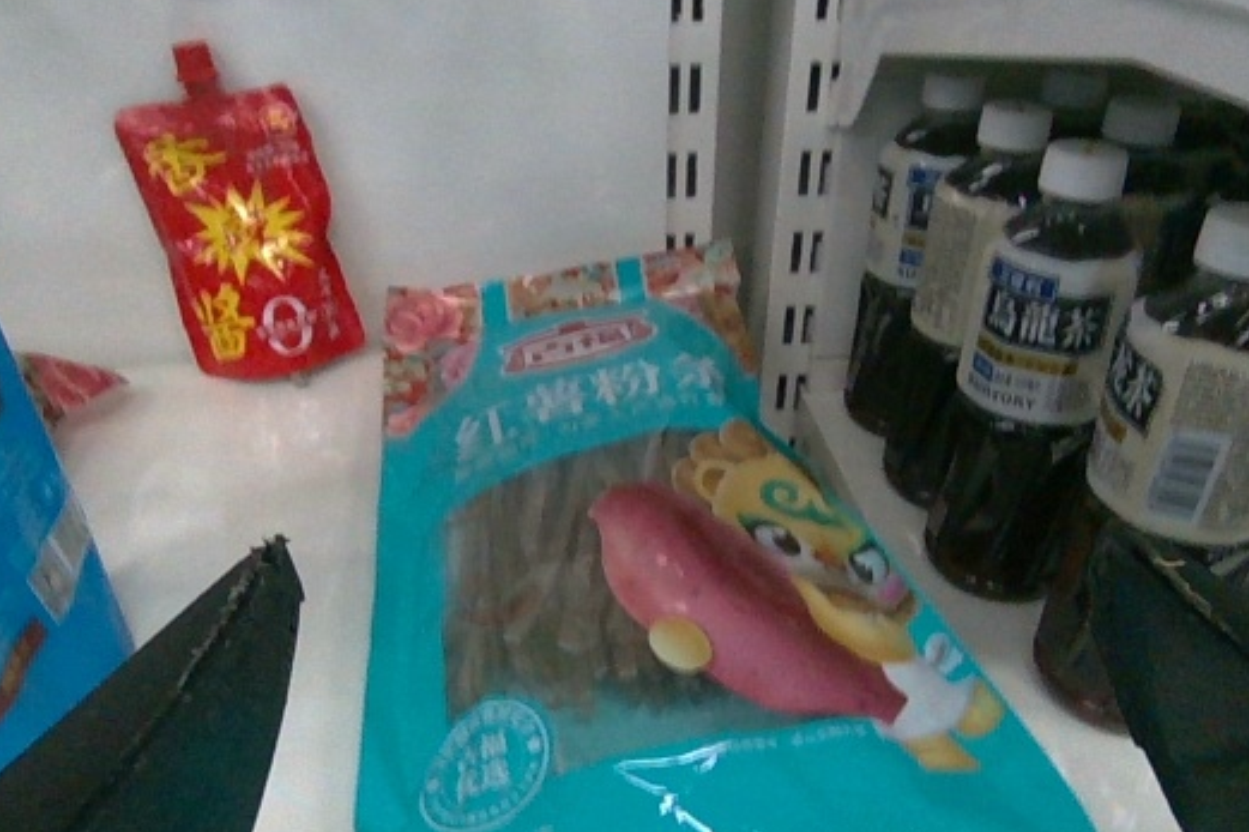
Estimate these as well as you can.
Operator: The teal snack bag to the red pouch, how far (m)?
Robot: 0.330 m
Operator: The red pouch width (m)?
Robot: 0.091 m
Operator: What is the maximum extent of the red pouch (m)?
Robot: 0.176 m
Operator: Depth check: which is nearer the camera, the teal snack bag or the red pouch?
Robot: the teal snack bag
